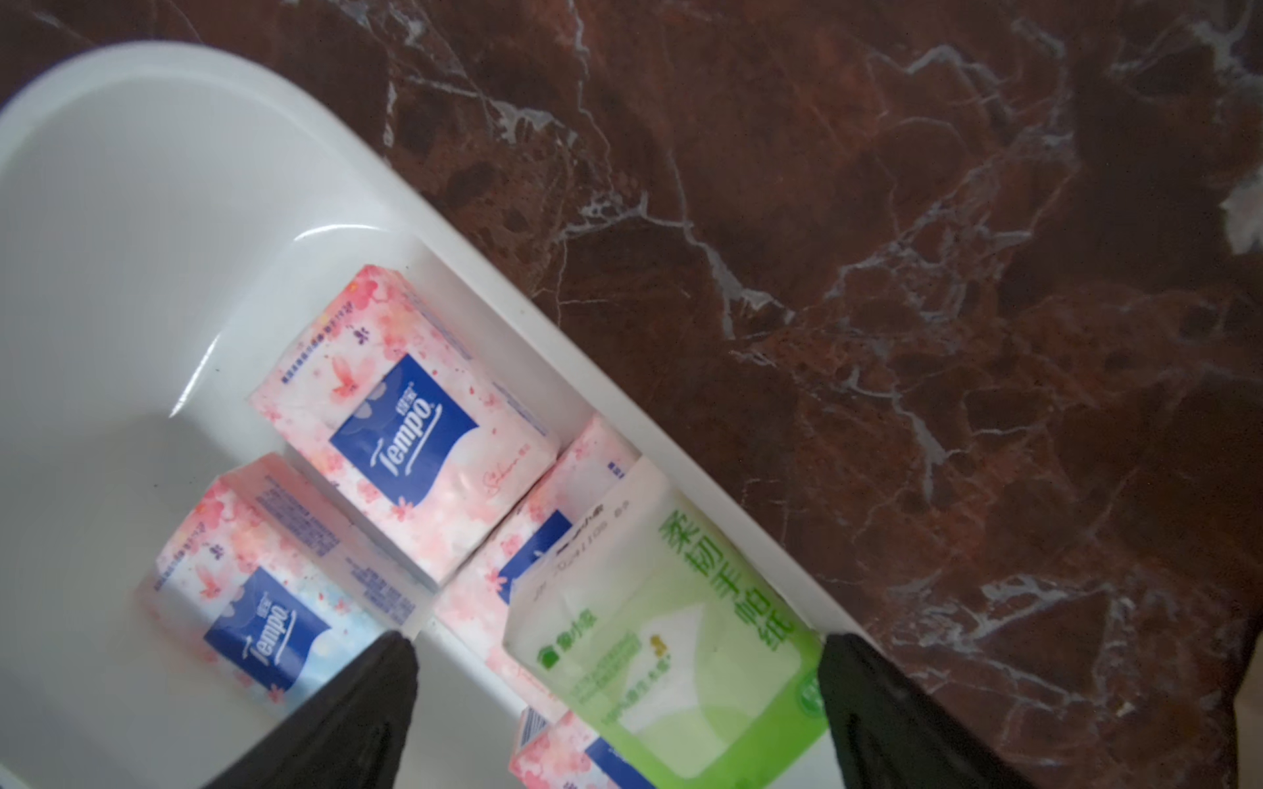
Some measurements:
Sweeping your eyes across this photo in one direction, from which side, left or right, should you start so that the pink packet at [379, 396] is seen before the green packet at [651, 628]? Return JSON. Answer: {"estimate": "left"}
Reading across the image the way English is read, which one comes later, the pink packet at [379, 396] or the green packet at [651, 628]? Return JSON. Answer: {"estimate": "the green packet"}
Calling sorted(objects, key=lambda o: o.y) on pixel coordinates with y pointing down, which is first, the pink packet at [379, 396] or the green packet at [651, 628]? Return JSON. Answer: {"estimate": "the pink packet"}
